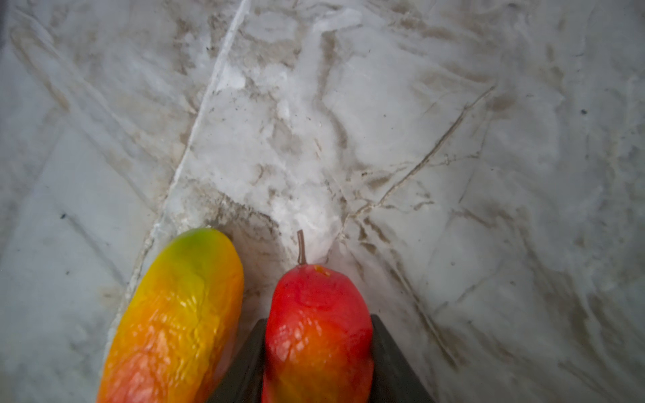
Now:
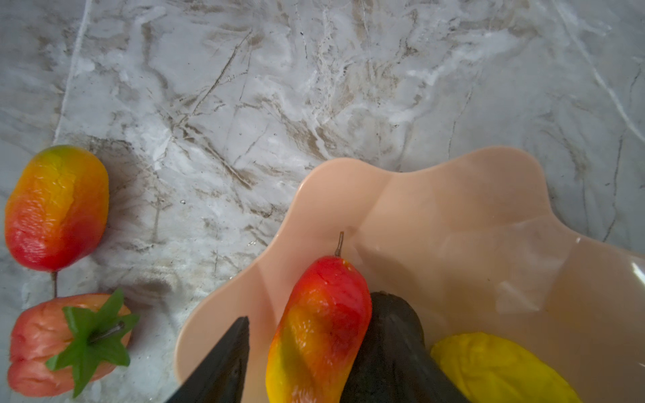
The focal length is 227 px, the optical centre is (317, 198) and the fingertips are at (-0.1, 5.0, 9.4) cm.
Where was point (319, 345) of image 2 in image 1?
out of view
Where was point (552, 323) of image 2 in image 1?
out of view
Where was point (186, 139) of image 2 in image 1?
[363, 245]
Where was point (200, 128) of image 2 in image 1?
[387, 232]
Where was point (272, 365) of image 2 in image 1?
out of view
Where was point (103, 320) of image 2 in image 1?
out of view
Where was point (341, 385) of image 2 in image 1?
out of view
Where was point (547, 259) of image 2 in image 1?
out of view
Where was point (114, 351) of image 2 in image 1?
out of view
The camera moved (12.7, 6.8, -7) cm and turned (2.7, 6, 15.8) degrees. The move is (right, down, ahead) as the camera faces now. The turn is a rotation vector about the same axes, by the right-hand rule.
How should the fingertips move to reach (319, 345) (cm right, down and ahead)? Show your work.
Match in image 1: out of view, so can't triangulate
Depth by eye ≈ 10.2 cm
Right of the camera ≈ 0.1 cm
Down from the camera ≈ 6.2 cm
From the fingertips = (right, down, depth) - fingertips = (0.1, 6.2, 10.2) - (-0.1, 5.0, 9.4) = (0.2, 1.2, 0.8) cm
Between the fingers? maybe
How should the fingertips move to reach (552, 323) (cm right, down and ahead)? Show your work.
Match in image 1: out of view, so can't triangulate
Depth by eye ≈ 13.6 cm
Right of the camera ≈ 14.2 cm
Down from the camera ≈ 7.1 cm
From the fingertips = (right, down, depth) - fingertips = (14.2, 7.1, 13.6) - (-0.1, 5.0, 9.4) = (14.3, 2.1, 4.2) cm
Between the fingers? no
